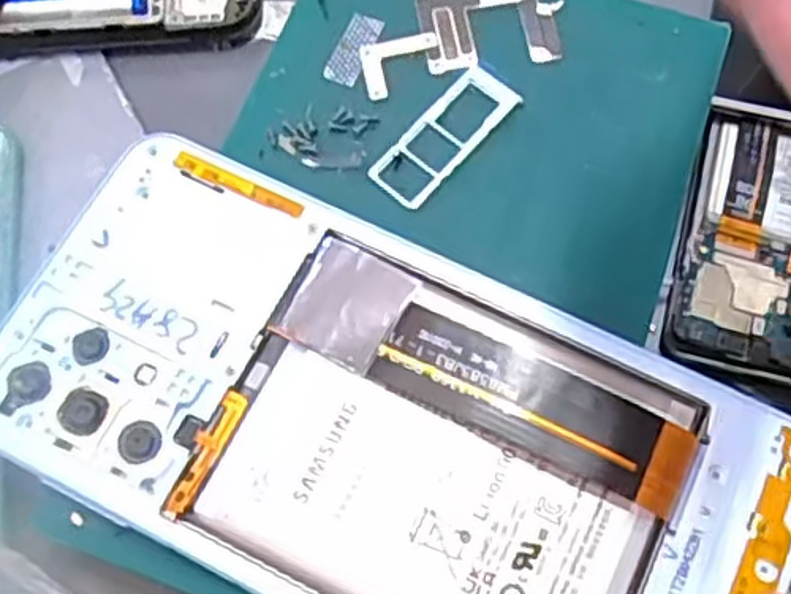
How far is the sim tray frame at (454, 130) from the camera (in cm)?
22.2
